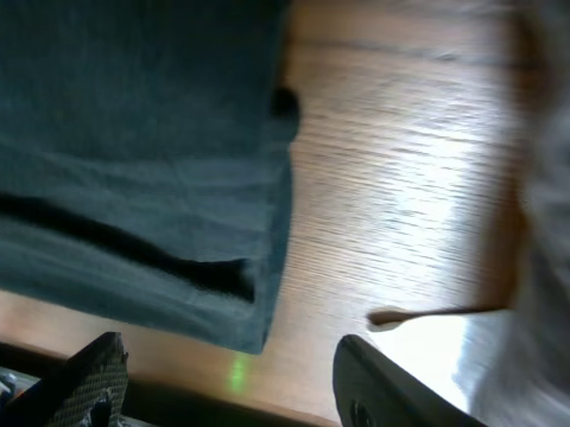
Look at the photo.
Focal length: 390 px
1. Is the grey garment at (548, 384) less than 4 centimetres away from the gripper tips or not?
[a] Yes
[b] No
[b]
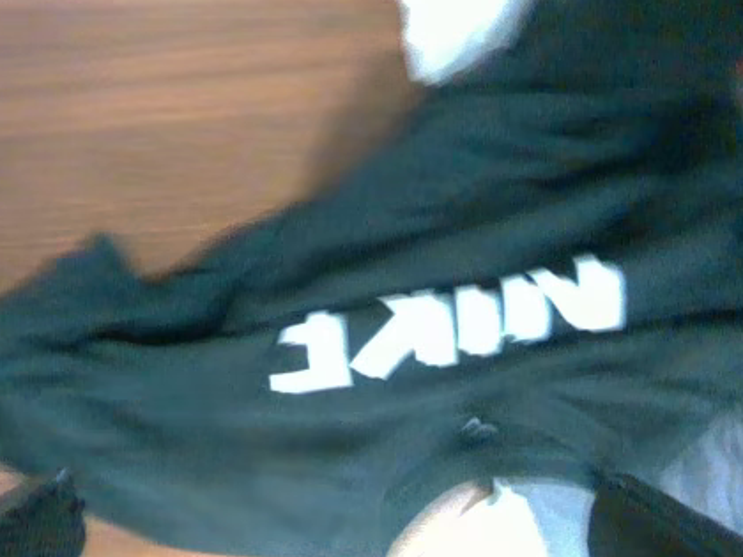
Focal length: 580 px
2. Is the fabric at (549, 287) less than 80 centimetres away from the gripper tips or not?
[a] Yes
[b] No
[a]
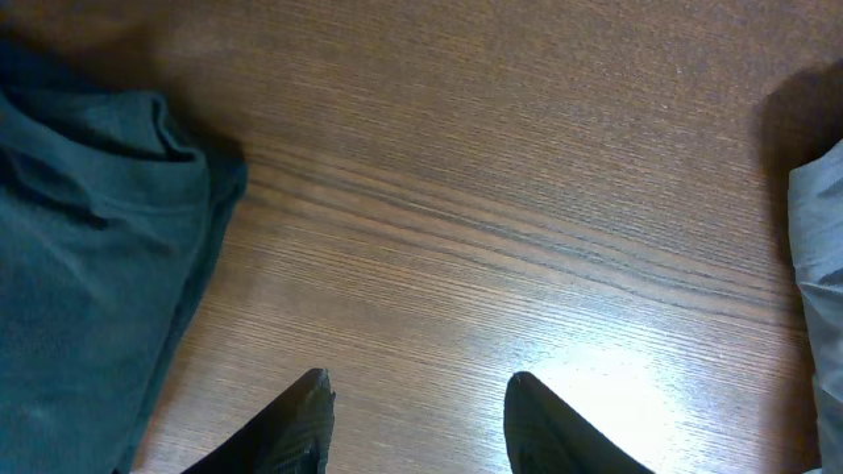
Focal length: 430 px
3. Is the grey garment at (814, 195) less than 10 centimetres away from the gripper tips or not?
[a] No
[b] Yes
[a]
